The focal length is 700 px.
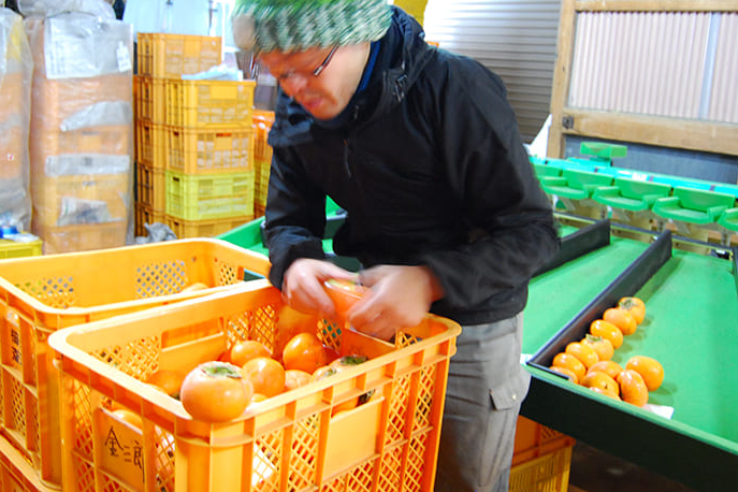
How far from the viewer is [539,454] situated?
2.26 metres

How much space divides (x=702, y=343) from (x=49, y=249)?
13.9 feet

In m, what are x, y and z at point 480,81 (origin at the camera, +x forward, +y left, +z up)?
(1.23, -0.20, 0.29)

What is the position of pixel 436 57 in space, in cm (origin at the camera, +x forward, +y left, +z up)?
(122, -12, 33)

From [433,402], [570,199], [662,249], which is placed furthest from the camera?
[570,199]

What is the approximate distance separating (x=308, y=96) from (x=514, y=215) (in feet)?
1.39

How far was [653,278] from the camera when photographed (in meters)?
3.12

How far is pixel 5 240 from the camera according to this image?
14.3 feet

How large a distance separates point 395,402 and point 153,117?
4932 mm

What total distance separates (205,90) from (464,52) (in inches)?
178

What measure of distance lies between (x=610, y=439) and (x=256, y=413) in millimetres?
1083

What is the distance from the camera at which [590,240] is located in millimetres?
3407

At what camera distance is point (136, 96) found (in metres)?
5.82

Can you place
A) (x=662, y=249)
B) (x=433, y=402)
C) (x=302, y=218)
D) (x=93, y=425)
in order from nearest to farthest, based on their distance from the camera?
(x=93, y=425) < (x=433, y=402) < (x=302, y=218) < (x=662, y=249)

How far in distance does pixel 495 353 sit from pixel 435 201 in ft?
1.13

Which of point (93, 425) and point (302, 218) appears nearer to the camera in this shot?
point (93, 425)

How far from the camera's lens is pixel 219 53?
5715mm

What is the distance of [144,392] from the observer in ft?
3.03

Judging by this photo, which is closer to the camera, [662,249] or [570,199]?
[662,249]

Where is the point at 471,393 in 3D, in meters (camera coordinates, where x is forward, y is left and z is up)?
(1.46, -0.21, -0.30)

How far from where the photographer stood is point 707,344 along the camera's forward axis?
94.3 inches

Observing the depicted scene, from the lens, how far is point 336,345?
1551 millimetres

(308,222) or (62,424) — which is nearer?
(62,424)
